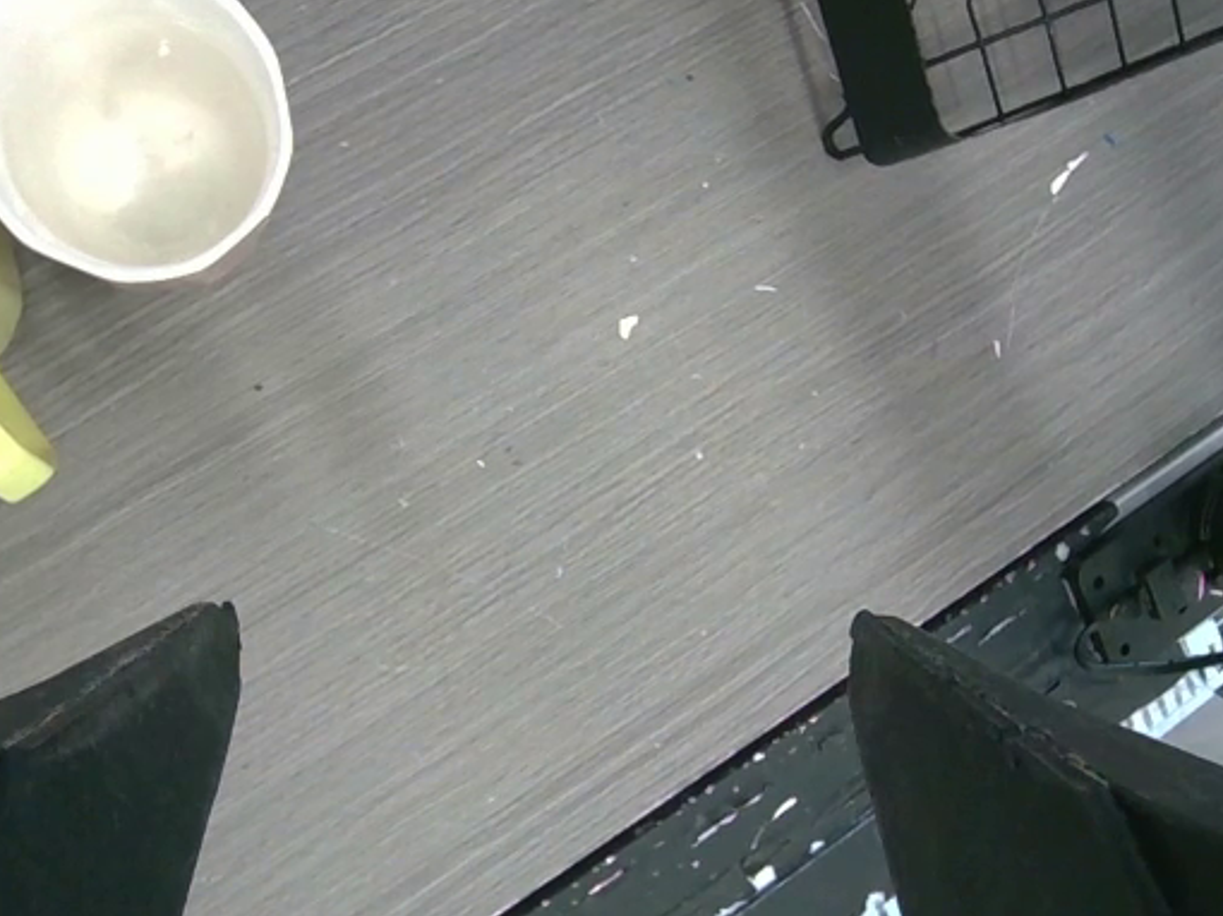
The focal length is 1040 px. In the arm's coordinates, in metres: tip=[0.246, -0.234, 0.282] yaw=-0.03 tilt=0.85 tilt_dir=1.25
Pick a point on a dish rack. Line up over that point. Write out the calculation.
Dish rack: pixel (1020, 15)
Spot straight below the gripper: (340, 502)
Offset right in the picture ≈ 0.301 m
Offset up in the picture ≈ 0.215 m
Picture right, in the arm's axes = (cos(yaw), sin(yaw)) = (cos(-0.03), sin(-0.03)) = (1.000, -0.030)
Picture up, in the arm's axes = (-sin(yaw), cos(yaw)) = (0.030, 1.000)
Move = offset right × picture right + offset up × picture up = 0.301 × (1.000, -0.030) + 0.215 × (0.030, 1.000) = (0.307, 0.206) m
New position = tip + move = (0.246, -0.234) + (0.307, 0.206) = (0.553, -0.028) m
Distance to move = √(0.307² + 0.206²) = 0.370 m
Already lined up (within 0.02 m)? 0.370 ≥ 0.02, so no
